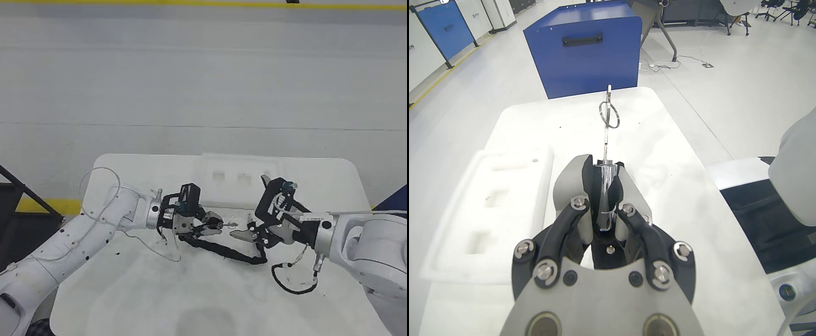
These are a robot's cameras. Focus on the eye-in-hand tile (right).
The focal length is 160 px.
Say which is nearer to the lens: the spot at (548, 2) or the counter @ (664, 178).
the counter @ (664, 178)
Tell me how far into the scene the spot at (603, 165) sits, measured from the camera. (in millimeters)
Roughly 114 millimetres.
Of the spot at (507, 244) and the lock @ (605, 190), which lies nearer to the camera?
The lock @ (605, 190) sits closer.
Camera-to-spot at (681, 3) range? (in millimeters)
Maybe 2973 millimetres.
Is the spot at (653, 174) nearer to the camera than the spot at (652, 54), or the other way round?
The spot at (653, 174) is closest.
